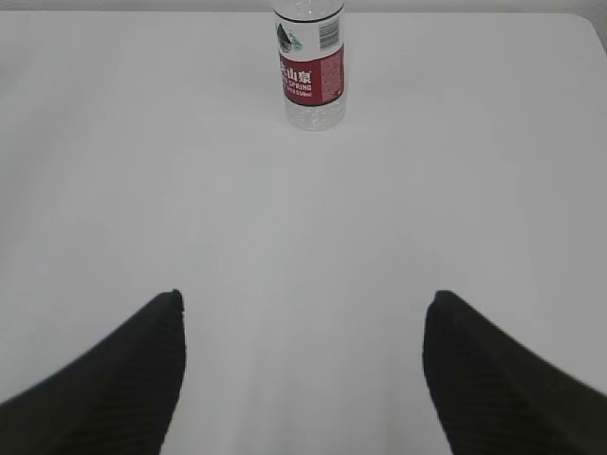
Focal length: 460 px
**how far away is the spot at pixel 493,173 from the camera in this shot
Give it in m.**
0.431m from the camera.

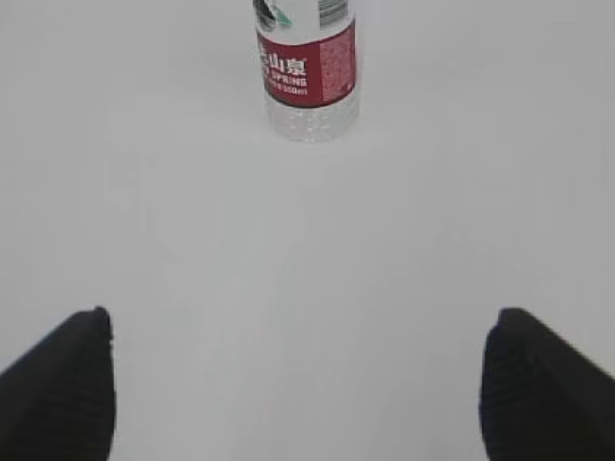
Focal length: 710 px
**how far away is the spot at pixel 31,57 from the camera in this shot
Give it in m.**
0.554m from the camera.

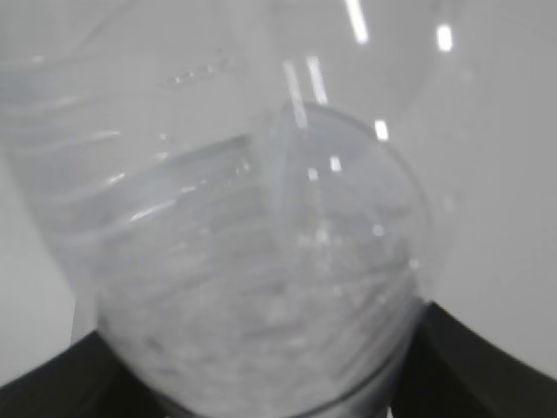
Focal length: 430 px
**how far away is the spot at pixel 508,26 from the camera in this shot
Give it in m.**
0.287m from the camera.

